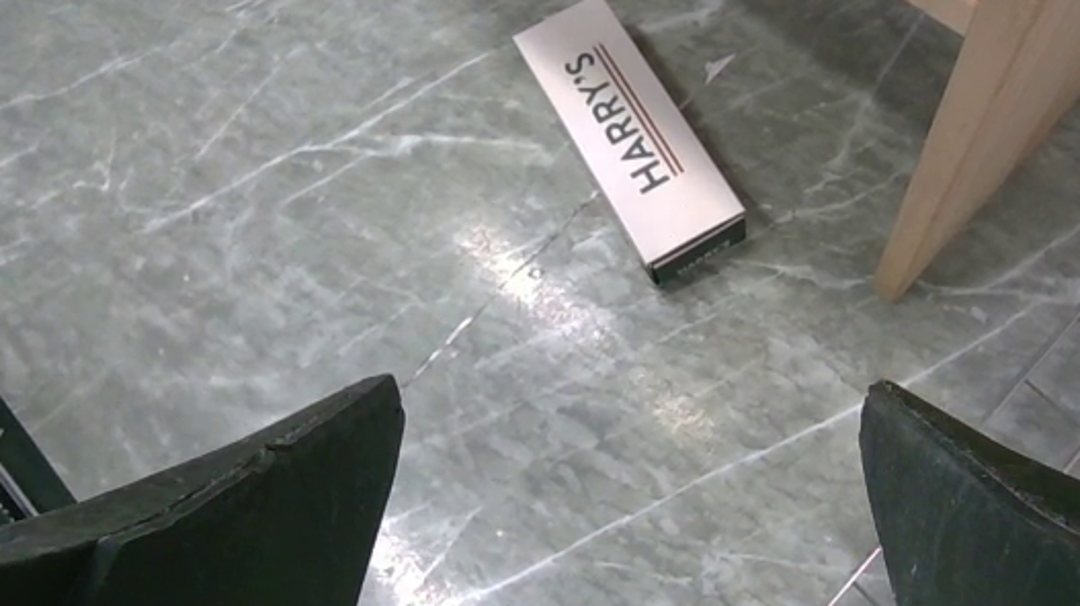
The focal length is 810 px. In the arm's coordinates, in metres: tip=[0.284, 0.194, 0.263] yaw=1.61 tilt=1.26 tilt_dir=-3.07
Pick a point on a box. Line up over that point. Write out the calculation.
Box: at (671, 199)
Where the gripper would land: (713, 534)
Offset right in the image ≈ -0.015 m
Offset up in the image ≈ 0.161 m
Image right, in the arm's axes = (cos(yaw), sin(yaw)) = (cos(1.61), sin(1.61)) = (-0.039, 0.999)
Image up, in the arm's axes = (-sin(yaw), cos(yaw)) = (-0.999, -0.039)
Move = offset right × image right + offset up × image up = -0.015 × (-0.039, 0.999) + 0.161 × (-0.999, -0.039) = (-0.160, -0.021) m
Goal = tip + move = (0.284, 0.194) + (-0.160, -0.021) = (0.124, 0.173) m
Distance to move = √((-0.160)² + (-0.021)²) = 0.161 m
Already lined up (within 0.02 m)? 0.161 ≥ 0.02, so no
